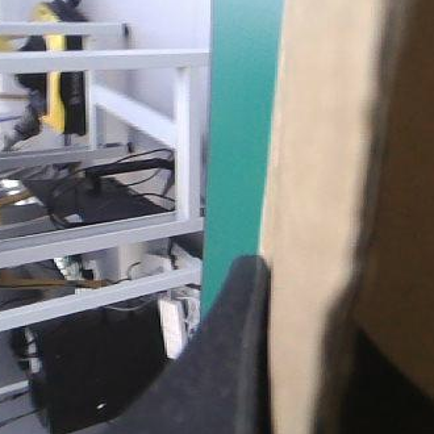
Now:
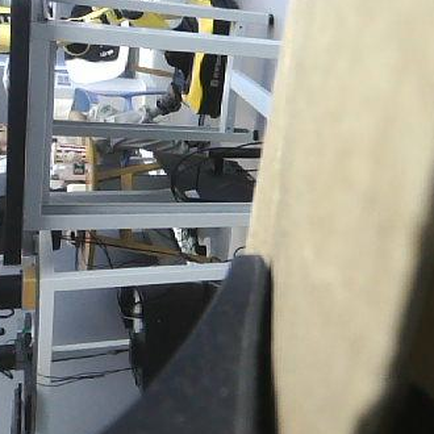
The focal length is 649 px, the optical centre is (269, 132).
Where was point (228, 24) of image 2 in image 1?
[80, 38]
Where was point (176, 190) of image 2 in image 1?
[55, 216]
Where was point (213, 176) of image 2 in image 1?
[94, 197]
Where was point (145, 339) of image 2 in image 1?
[45, 378]
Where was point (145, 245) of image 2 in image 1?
[26, 280]
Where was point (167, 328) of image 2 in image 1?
[68, 359]
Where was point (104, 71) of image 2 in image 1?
out of view
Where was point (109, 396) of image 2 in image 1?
out of view
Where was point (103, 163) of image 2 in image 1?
out of view
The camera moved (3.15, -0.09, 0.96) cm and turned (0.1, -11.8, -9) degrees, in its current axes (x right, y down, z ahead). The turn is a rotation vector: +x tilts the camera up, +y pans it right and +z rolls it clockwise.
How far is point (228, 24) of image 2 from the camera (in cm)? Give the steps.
Match in image 1: (80, 38)
Lens distortion: small
Without the rotation = (80, 38) rotated by (-0.1, 11.8, 9) degrees = (234, 25)
Shift in x = 234 - 228 = 6 px, too small to triangulate
Estimated depth ≈ 329.1 cm
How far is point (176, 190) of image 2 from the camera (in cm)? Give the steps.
Match in image 1: (55, 216)
Lens distortion: small
Without the rotation = (55, 216) rotated by (-0.1, 11.8, 9) degrees = (185, 191)
Shift in x = 185 - 176 = 9 px, too small to triangulate
Estimated depth ≈ 231.8 cm
